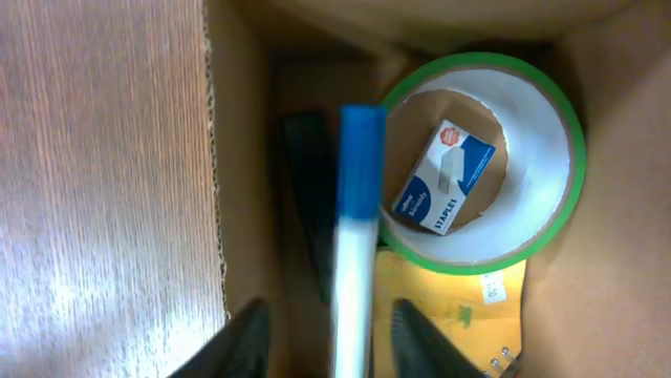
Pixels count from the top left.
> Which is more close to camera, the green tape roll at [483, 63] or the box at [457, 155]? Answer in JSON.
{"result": "green tape roll"}
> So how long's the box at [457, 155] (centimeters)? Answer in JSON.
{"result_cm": 5.2}
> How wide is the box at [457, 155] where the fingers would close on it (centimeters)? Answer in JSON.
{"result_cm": 3.0}
